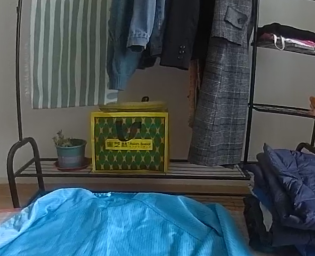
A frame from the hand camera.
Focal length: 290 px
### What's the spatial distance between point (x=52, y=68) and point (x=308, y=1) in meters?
about 1.39 m

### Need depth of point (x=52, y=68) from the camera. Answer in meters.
about 1.20 m

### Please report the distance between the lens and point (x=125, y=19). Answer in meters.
about 0.96 m

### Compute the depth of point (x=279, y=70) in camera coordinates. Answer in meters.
about 1.47 m

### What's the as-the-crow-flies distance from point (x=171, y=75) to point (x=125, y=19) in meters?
about 0.48 m

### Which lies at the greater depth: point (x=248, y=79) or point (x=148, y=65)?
point (x=148, y=65)

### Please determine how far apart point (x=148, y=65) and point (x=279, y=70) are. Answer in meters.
about 0.71 m

